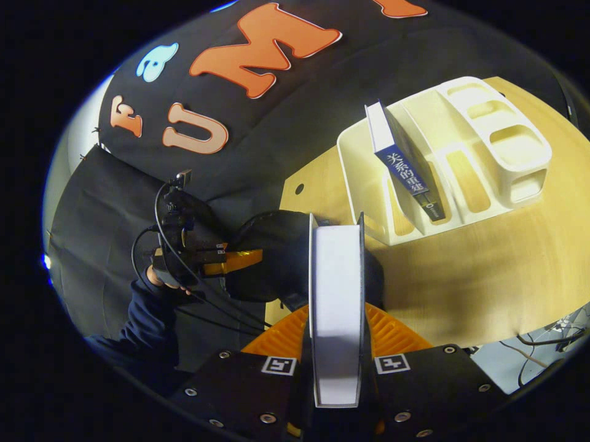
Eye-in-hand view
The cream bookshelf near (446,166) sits 33cm from the camera.
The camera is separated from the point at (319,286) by 12cm.
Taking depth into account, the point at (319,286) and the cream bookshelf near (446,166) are 43cm apart.
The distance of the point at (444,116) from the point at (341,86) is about 32cm.
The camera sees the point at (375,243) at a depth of 42cm.
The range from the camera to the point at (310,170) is 83cm.
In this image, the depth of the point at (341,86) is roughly 44cm.
